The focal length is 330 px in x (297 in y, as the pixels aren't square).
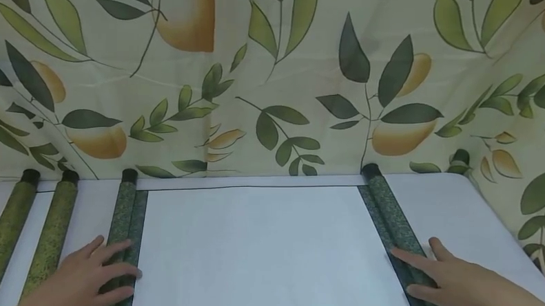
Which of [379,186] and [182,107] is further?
[379,186]

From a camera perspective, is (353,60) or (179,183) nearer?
(353,60)

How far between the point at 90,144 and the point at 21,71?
0.556 ft

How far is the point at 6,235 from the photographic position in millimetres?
481

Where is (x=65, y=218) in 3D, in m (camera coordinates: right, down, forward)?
(-0.372, 0.128, 0.531)

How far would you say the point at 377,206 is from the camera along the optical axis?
25.93 inches

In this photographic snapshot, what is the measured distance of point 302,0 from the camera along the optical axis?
46.7 centimetres

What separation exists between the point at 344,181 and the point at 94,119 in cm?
50.2

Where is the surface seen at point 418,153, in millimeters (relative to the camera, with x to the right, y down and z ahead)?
(280, 6, 719)

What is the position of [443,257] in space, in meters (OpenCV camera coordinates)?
(0.247, 0.172, 0.521)

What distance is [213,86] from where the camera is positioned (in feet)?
1.647

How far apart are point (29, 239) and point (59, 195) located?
0.325ft

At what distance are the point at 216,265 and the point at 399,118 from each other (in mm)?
420

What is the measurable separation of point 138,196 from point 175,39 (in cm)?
33.5

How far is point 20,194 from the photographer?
0.550 metres

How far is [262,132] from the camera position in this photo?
2.011ft

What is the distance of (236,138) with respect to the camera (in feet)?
2.019

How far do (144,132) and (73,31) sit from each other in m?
0.207

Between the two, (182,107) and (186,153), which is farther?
(186,153)

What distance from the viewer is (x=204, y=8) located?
0.452 m

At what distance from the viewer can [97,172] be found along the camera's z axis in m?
0.626
